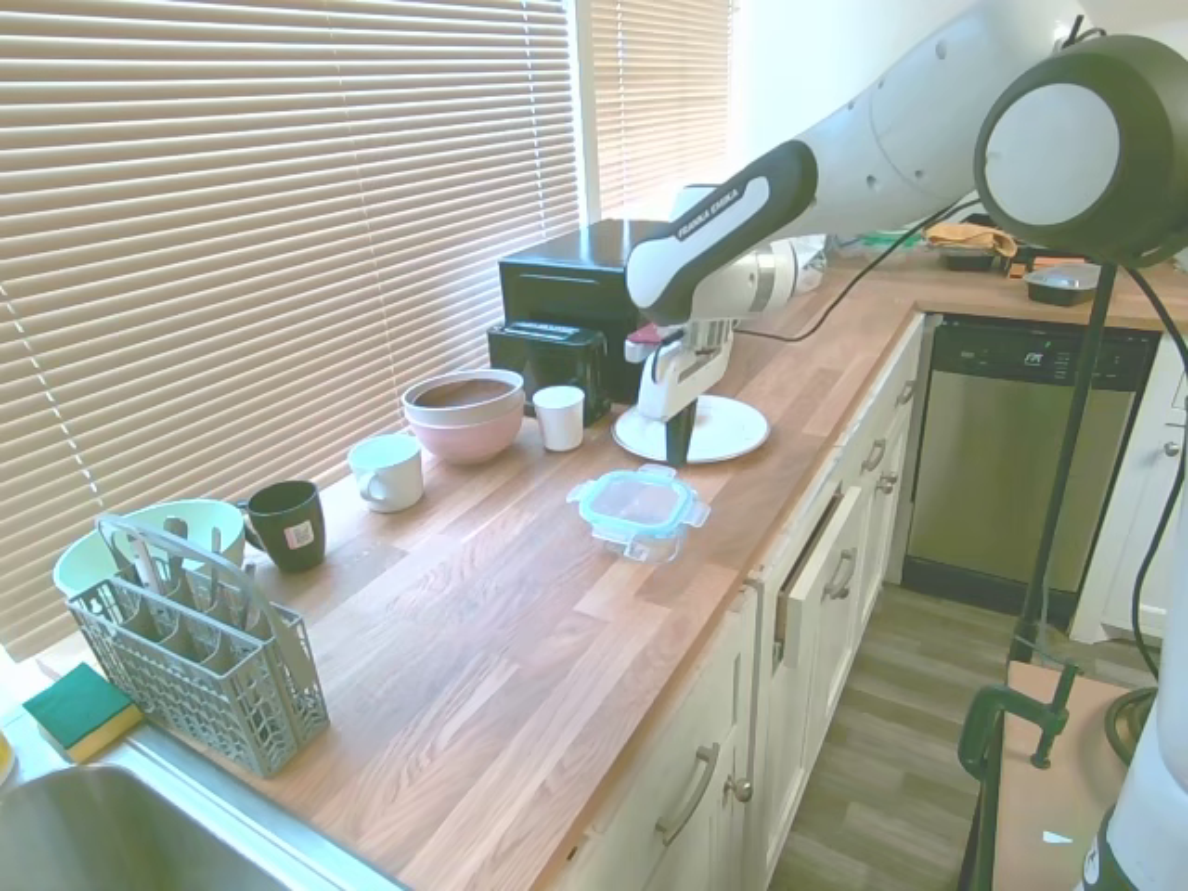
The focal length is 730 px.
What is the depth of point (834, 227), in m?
0.573
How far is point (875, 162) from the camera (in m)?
0.521
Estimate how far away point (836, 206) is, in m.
0.553
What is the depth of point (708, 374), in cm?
92.0
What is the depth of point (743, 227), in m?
0.598
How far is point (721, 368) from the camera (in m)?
0.957
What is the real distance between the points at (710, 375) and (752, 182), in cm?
36.4
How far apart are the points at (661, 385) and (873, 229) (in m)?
0.300
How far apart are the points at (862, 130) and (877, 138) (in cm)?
1.5
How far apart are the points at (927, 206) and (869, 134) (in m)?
0.069
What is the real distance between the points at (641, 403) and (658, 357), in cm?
6.0
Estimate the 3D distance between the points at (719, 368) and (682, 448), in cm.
11.6
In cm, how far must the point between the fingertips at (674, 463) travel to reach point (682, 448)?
3.4
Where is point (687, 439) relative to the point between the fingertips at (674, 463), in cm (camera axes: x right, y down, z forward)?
1.5, -3.2, -1.9
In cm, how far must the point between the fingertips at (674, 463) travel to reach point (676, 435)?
5.0
